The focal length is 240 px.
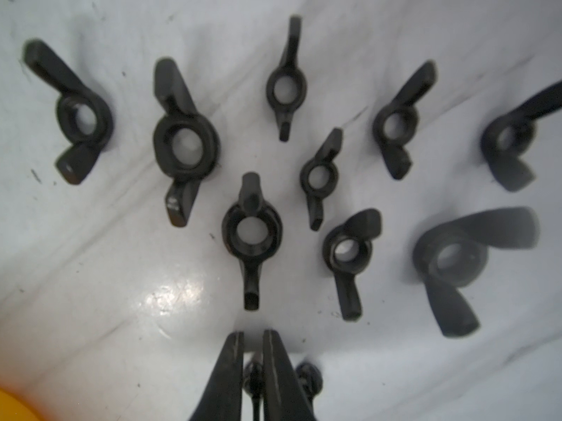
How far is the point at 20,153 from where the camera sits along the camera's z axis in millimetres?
72

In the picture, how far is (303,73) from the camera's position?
6.9 centimetres

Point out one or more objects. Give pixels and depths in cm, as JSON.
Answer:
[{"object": "small wing nut", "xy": [254, 374], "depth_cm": 9.7}, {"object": "neighbour nut", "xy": [251, 276], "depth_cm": 7.4}]

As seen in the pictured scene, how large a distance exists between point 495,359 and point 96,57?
0.574 feet

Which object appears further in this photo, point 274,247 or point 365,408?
point 365,408

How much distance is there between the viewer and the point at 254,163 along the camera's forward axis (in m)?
0.08

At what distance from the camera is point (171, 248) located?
0.274 feet

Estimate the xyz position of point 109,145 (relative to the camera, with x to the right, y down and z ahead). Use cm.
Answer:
(-5.8, -2.0, 7.3)

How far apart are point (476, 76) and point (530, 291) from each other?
0.07 meters

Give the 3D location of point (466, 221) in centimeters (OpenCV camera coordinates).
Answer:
(5.7, 0.3, 8.0)

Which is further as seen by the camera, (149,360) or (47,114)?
(149,360)

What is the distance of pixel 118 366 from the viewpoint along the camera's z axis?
0.315 ft

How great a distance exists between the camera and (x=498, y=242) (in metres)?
0.07

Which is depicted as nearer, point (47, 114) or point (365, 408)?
point (47, 114)

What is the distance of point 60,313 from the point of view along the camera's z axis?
0.289 feet

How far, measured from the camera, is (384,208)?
84 mm

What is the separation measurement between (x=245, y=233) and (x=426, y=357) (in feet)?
0.28

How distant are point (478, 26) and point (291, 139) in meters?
0.06
